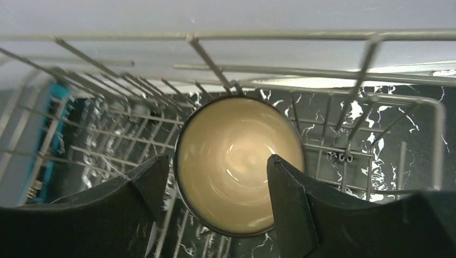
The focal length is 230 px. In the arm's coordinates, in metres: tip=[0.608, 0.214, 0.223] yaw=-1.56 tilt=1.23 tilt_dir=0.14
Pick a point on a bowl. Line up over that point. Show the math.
Bowl: pixel (236, 131)
Where the gripper would land: (250, 178)
Error right in the image ≈ -0.009 m
Error up in the image ≈ 0.045 m
Image right, in the arm's axes = (cos(yaw), sin(yaw)) = (cos(-1.56), sin(-1.56)) = (0.011, -1.000)
Image up, in the arm's axes = (-sin(yaw), cos(yaw)) = (1.000, 0.011)
Move = error right × image right + error up × image up = -0.009 × (0.011, -1.000) + 0.045 × (1.000, 0.011) = (0.045, 0.009) m
Target = tip + move = (0.608, 0.214) + (0.045, 0.009) = (0.653, 0.223) m
Distance to move = √(0.045² + 0.009²) = 0.046 m
Lined up before the move (within 0.02 m)? 0.046 ≥ 0.02, so no
